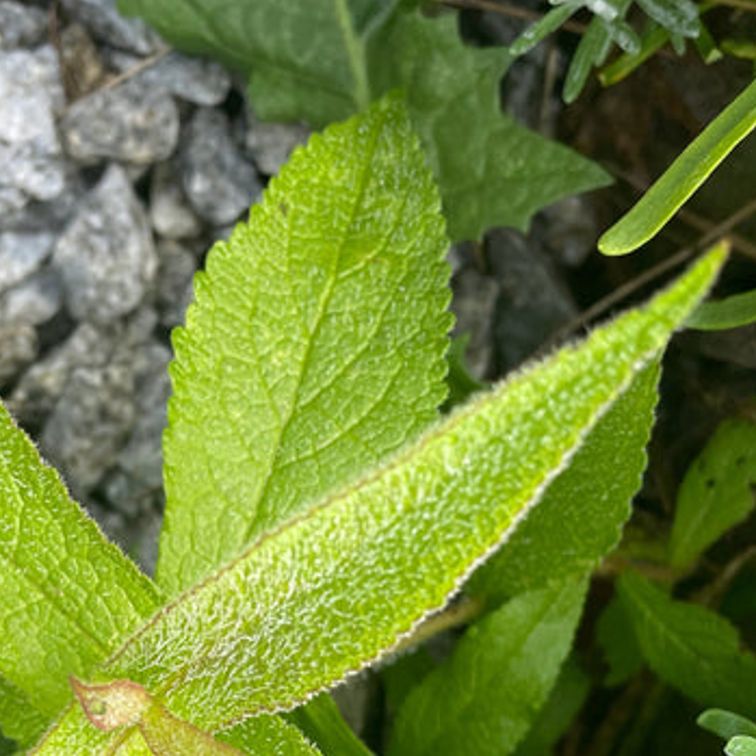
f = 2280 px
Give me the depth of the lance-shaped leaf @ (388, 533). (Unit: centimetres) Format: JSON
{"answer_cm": 23.5}
